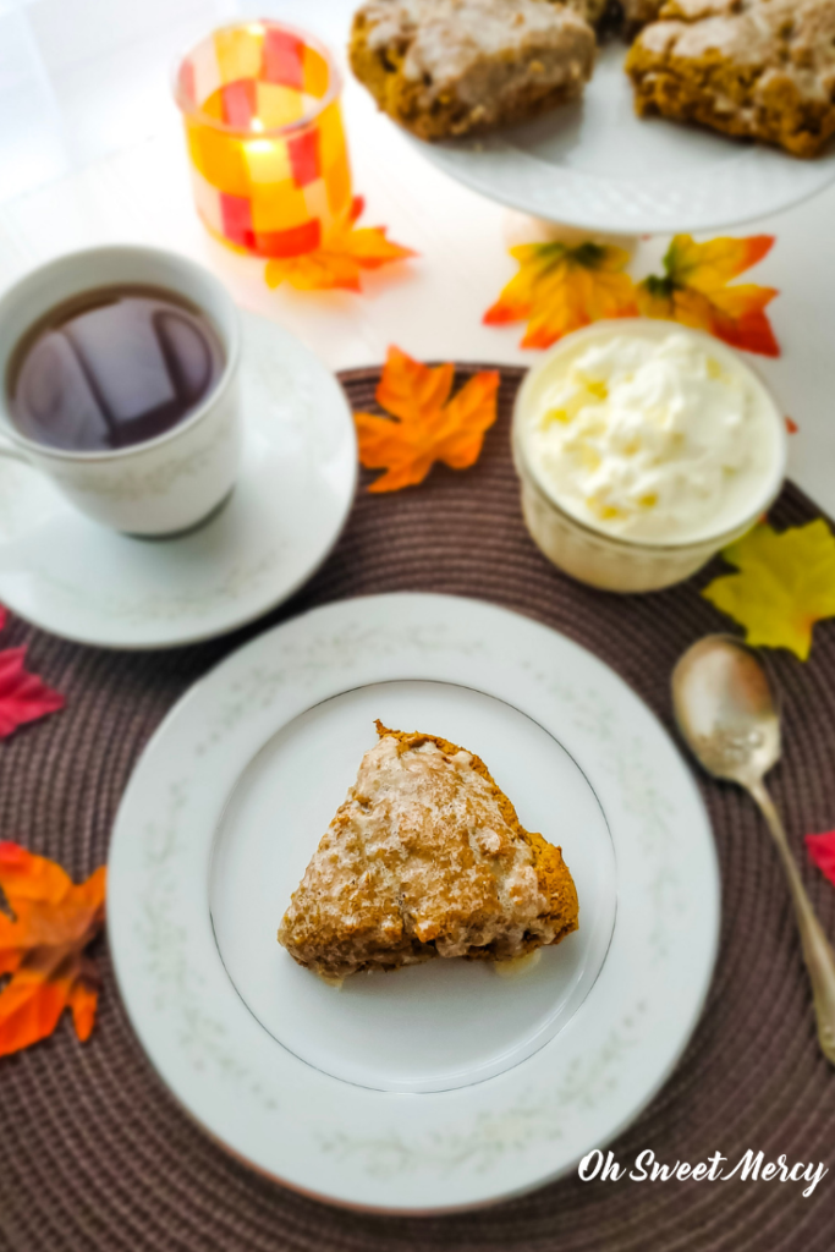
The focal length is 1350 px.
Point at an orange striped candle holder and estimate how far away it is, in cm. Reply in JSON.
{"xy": [264, 139], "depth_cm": 51.2}
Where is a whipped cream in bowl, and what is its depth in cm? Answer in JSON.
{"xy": [643, 451], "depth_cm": 47.7}
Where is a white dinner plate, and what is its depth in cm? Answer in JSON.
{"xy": [433, 1026], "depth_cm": 40.4}
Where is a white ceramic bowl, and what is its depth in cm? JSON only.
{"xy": [611, 549], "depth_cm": 47.7}
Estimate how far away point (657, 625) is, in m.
0.521
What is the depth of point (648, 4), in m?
0.519
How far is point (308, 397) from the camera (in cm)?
52.2
